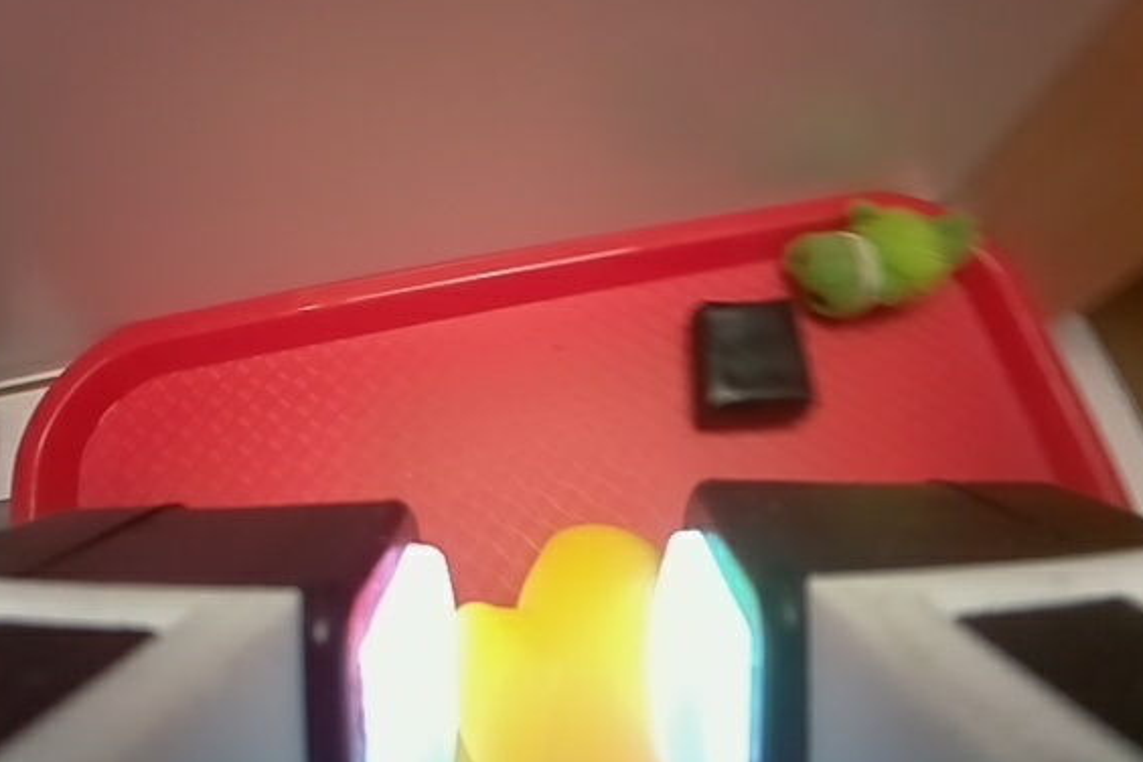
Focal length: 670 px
If the image were rotated by four quarter turns, would the green plush toy sit on the left or right?
(1) left (2) right
(2)
If you were aiming the camera, would you swing it right or left to put the green plush toy dead centre?
(1) left (2) right
(2)
